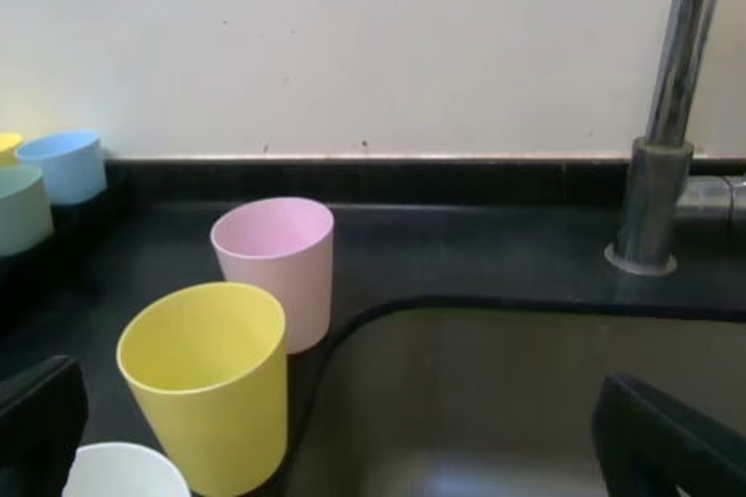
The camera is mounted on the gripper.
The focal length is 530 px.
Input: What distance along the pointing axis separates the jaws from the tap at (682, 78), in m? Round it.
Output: Looking down the gripper's axis, the fingertips are behind the tap at (682, 78) by 0.27 m.
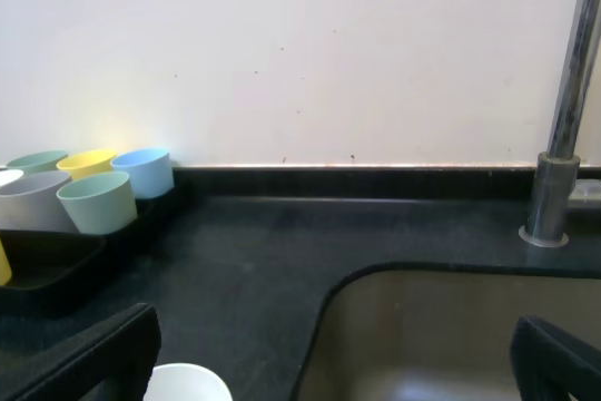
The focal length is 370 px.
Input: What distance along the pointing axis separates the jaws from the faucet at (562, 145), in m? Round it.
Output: Looking down the gripper's axis, the fingertips are behind the faucet at (562, 145) by 0.27 m.
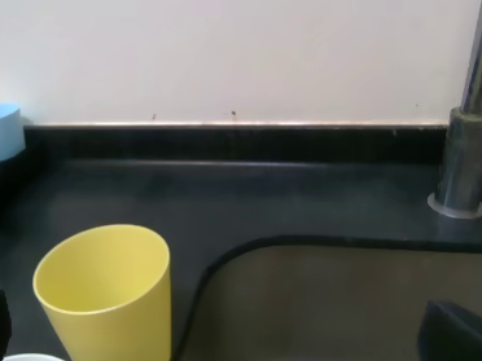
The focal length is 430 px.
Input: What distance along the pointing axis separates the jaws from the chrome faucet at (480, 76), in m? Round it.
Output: Looking down the gripper's axis, the fingertips are behind the chrome faucet at (480, 76) by 0.27 m.
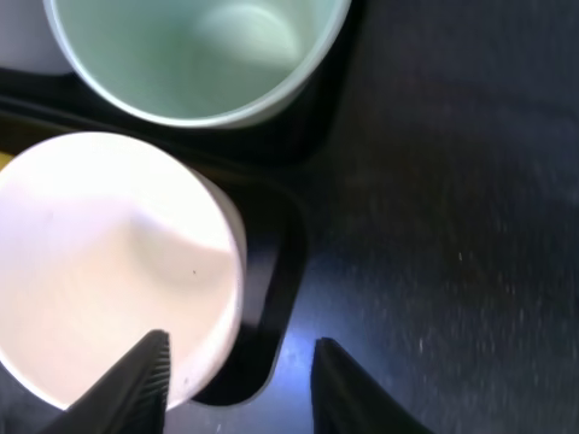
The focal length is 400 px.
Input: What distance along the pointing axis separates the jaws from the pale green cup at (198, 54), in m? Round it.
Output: Looking down the gripper's axis, the fingertips are behind the pale green cup at (198, 54) by 0.12 m.
